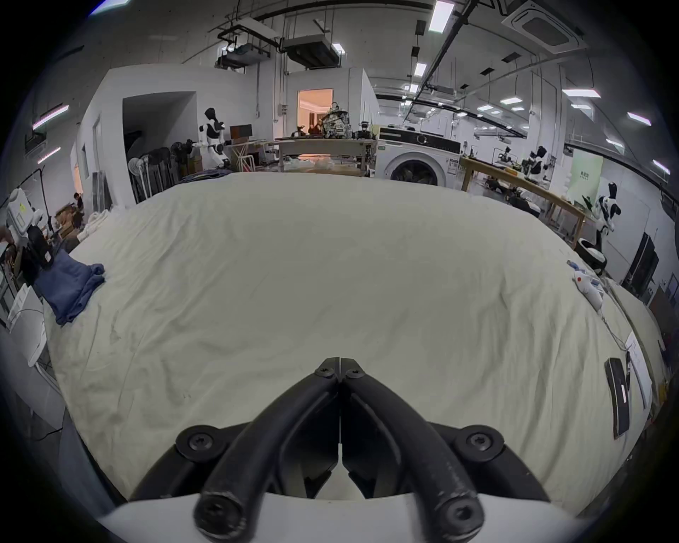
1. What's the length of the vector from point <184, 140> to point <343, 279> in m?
About 5.790 metres
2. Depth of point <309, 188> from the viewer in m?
About 0.641 metres
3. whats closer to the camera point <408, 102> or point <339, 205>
Point <339, 205>
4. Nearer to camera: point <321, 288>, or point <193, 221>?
Point <321, 288>
